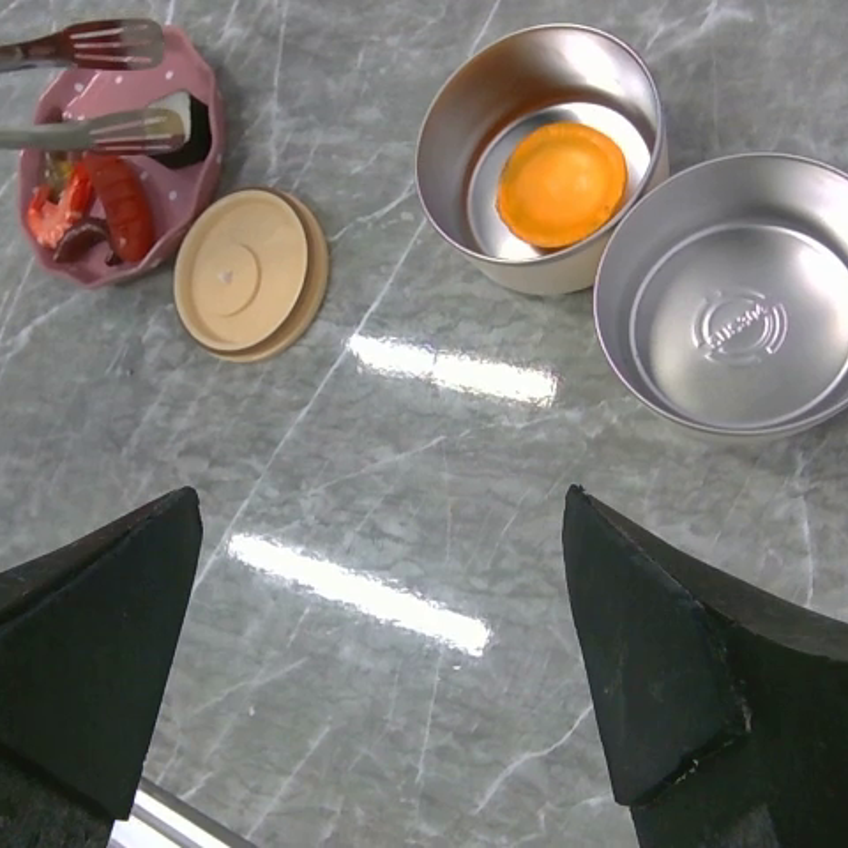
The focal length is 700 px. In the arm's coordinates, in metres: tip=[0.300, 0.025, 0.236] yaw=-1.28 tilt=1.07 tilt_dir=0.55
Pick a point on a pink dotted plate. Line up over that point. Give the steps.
Pink dotted plate: pixel (179, 193)
Spot straight below the gripper: (586, 513)
Gap right in the picture ~ -0.266 m
Gap up in the picture ~ 0.218 m
Picture right, in the arm's axes = (cos(yaw), sin(yaw)) = (cos(-1.28), sin(-1.28)) = (0.287, -0.958)
Picture up, in the arm's axes = (-sin(yaw), cos(yaw)) = (0.958, 0.287)
Move = gap right * picture right + gap up * picture up = -0.266 * (0.287, -0.958) + 0.218 * (0.958, 0.287) = (0.133, 0.317) m
Goal = tip + move = (0.300, 0.025) + (0.133, 0.317) = (0.433, 0.342) m
Length of the move = sqrt(0.133**2 + 0.317**2) = 0.344 m
Lined up to begin with (within 0.02 m)? 0.344 >= 0.02, so no
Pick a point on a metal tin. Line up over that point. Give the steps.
Metal tin: pixel (559, 71)
Spot straight below the gripper: (586, 513)
Gap right in the picture ~ 0.003 m
Gap up in the picture ~ 0.218 m
Picture right, in the arm's axes = (cos(yaw), sin(yaw)) = (cos(-1.28), sin(-1.28)) = (0.287, -0.958)
Picture up, in the arm's axes = (-sin(yaw), cos(yaw)) = (0.958, 0.287)
Move = gap right * picture right + gap up * picture up = 0.003 * (0.287, -0.958) + 0.218 * (0.958, 0.287) = (0.210, 0.060) m
Goal = tip + move = (0.300, 0.025) + (0.210, 0.060) = (0.510, 0.085) m
Length of the move = sqrt(0.210**2 + 0.060**2) = 0.218 m
Lined up to begin with (within 0.02 m)? 0.218 >= 0.02, so no
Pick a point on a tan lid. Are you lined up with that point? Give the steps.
Tan lid: pixel (244, 251)
Spot straight below the gripper: (586, 513)
Gap right in the picture ~ -0.208 m
Gap up in the picture ~ 0.167 m
Picture right, in the arm's axes = (cos(yaw), sin(yaw)) = (cos(-1.28), sin(-1.28)) = (0.287, -0.958)
Picture up, in the arm's axes = (-sin(yaw), cos(yaw)) = (0.958, 0.287)
Move = gap right * picture right + gap up * picture up = -0.208 * (0.287, -0.958) + 0.167 * (0.958, 0.287) = (0.100, 0.247) m
Goal = tip + move = (0.300, 0.025) + (0.100, 0.247) = (0.400, 0.272) m
Length of the move = sqrt(0.100**2 + 0.247**2) = 0.266 m
Lined up (within 0.02 m)? 0.266 >= 0.02, so no
